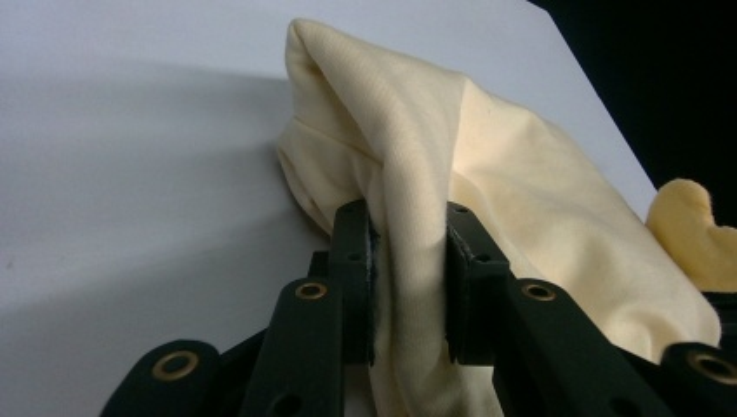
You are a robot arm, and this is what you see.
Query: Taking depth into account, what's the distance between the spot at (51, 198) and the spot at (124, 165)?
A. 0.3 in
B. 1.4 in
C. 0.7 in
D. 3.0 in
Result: C
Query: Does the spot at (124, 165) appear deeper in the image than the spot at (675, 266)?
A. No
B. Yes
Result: A
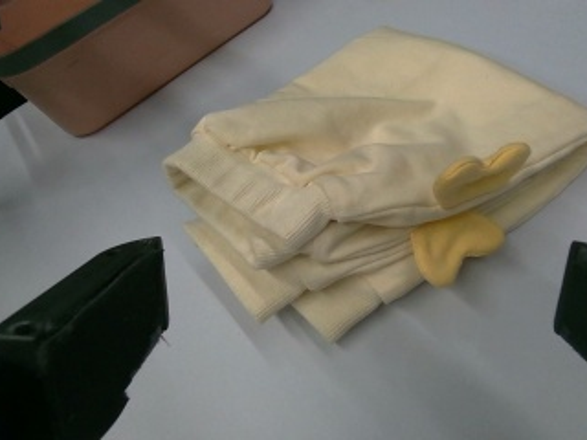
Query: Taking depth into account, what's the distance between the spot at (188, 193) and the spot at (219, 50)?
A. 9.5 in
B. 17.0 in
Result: A
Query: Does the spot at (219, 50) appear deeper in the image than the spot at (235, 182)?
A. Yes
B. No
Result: A
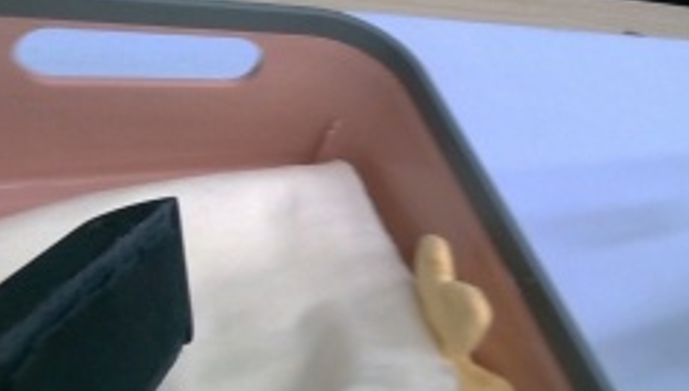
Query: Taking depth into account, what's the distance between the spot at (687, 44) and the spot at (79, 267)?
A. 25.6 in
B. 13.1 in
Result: A
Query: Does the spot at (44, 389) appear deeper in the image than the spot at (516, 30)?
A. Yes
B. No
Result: B
